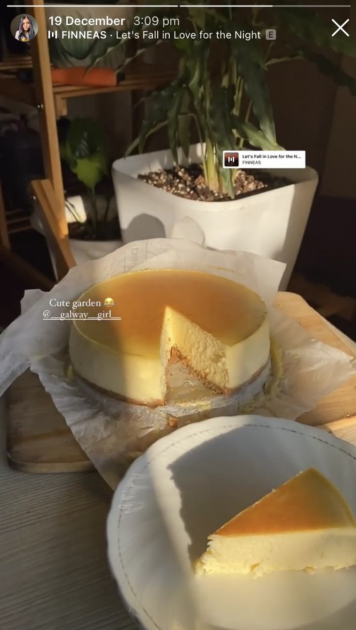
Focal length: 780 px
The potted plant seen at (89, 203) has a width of 11.5 cm.
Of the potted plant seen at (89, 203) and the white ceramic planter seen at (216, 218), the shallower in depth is the white ceramic planter.
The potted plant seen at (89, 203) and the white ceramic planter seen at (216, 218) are 30.4 cm apart.
